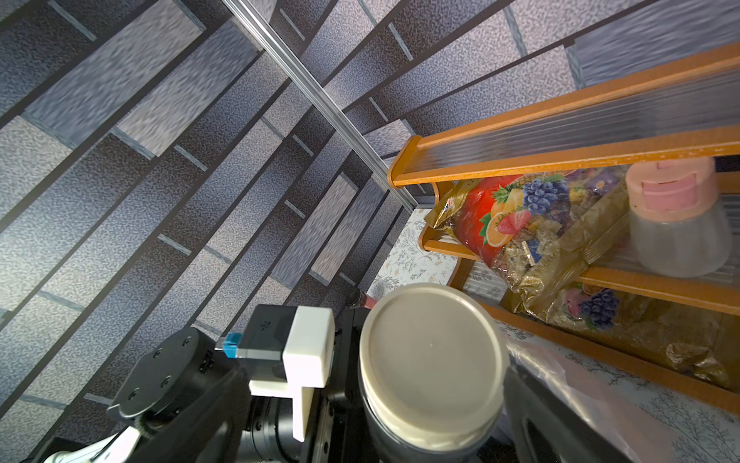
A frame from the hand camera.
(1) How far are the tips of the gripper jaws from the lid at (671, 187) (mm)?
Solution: Approx. 268 mm.
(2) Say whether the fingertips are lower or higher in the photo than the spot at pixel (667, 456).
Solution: Higher.
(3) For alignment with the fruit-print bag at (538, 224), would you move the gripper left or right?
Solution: Right.
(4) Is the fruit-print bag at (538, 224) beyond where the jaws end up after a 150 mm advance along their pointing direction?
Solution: Yes.
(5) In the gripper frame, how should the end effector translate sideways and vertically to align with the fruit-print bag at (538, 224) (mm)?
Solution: Right by 206 mm, then down by 49 mm.
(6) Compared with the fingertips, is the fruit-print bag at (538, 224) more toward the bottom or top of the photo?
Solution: Top.
